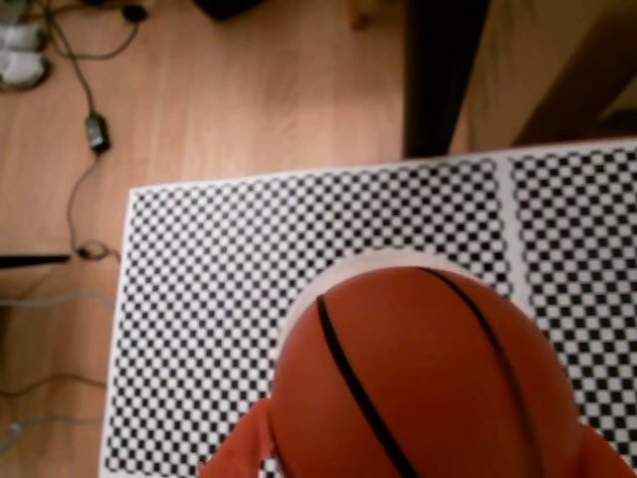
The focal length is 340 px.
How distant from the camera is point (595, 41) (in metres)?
0.32

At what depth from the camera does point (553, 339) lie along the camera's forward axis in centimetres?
20.0

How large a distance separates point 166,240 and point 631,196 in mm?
307

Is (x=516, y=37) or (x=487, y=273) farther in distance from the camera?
(x=516, y=37)

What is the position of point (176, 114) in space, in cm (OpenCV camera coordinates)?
(-40.6, -37.7, 100.8)

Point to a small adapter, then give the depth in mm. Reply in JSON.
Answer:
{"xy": [95, 129], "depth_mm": 1011}

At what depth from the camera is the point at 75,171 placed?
102.4 centimetres

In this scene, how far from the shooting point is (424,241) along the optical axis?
223 millimetres

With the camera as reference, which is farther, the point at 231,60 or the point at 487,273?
the point at 231,60

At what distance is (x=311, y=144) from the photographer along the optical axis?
3.032 ft

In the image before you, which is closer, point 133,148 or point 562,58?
point 562,58

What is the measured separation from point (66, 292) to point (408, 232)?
40.74 inches

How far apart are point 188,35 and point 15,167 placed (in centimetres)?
67.6

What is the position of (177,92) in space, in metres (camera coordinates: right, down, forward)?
(-0.409, -0.447, 1.022)

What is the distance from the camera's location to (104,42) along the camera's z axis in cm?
110.7

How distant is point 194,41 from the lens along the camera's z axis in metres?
1.05

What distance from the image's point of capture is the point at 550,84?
38.7 centimetres

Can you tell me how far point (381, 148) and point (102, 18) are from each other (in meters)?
1.03
